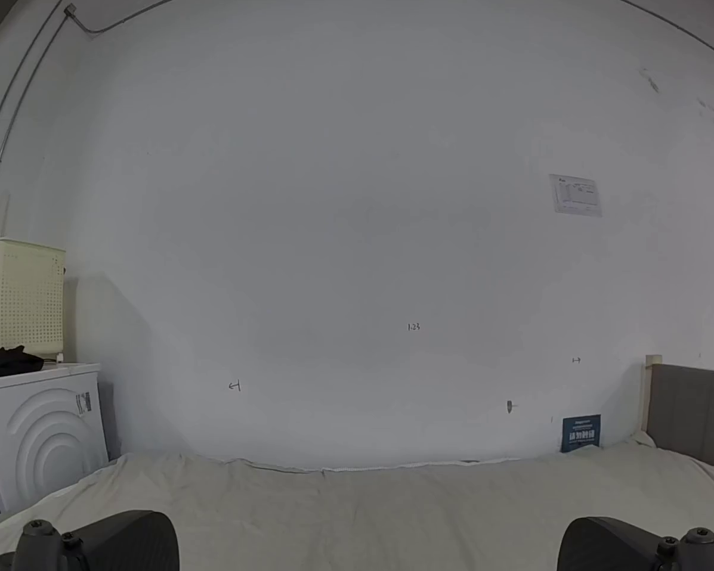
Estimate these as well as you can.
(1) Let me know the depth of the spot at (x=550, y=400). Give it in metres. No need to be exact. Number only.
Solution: 1.04
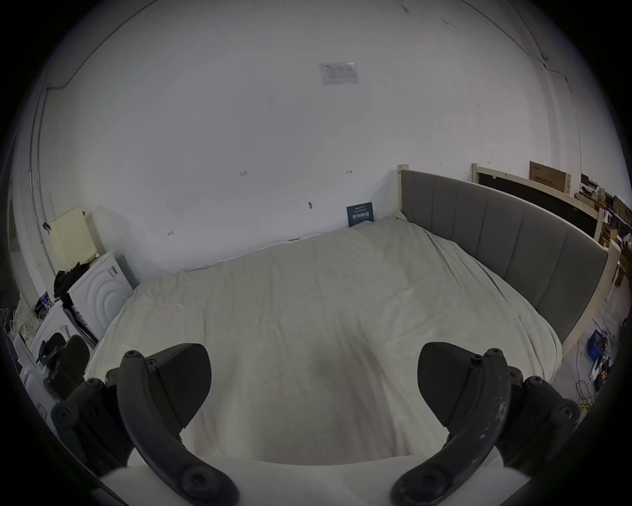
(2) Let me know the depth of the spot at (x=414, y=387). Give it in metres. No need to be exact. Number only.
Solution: 0.31
